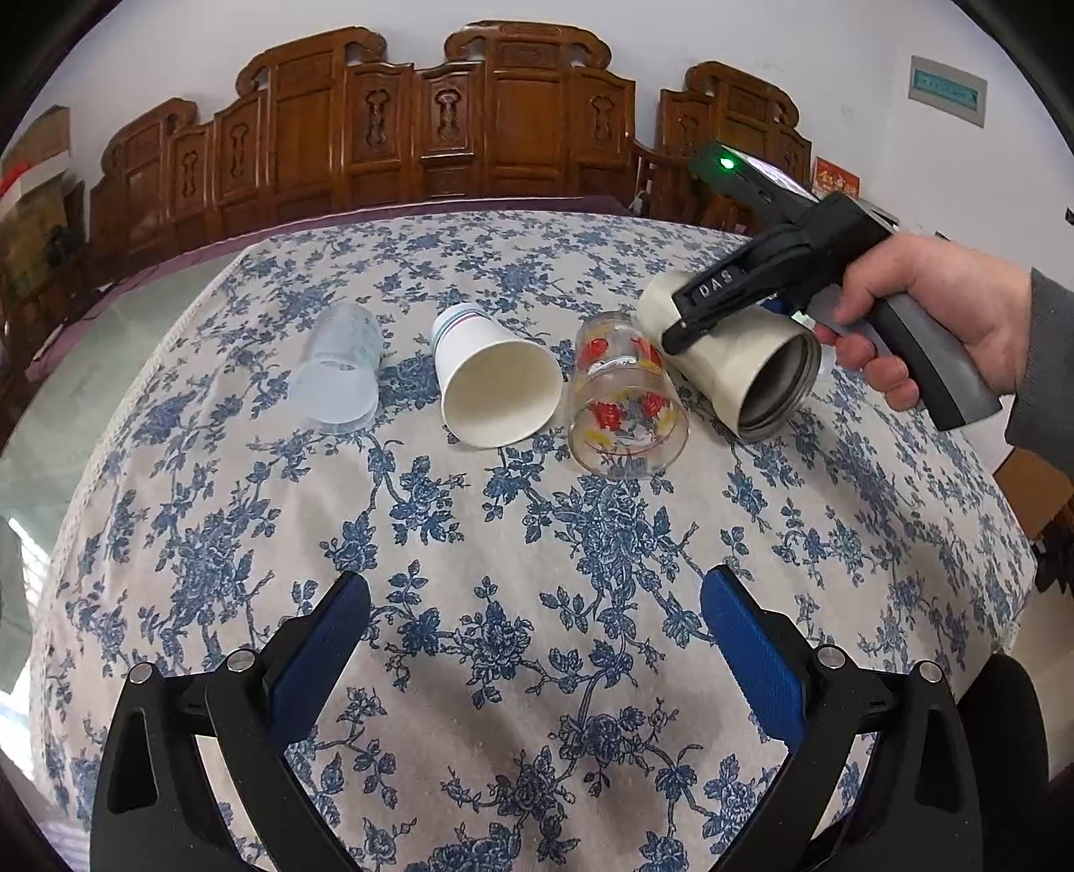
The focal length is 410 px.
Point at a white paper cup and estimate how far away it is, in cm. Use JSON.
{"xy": [491, 383], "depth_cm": 22.1}
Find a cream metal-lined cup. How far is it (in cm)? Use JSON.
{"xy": [739, 363], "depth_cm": 22.2}
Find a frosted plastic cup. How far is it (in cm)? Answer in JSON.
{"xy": [339, 373], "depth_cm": 22.7}
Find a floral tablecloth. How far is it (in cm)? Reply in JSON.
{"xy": [538, 571], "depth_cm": 19.4}
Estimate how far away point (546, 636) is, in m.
0.173
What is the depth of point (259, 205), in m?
0.913
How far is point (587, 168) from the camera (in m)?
1.066
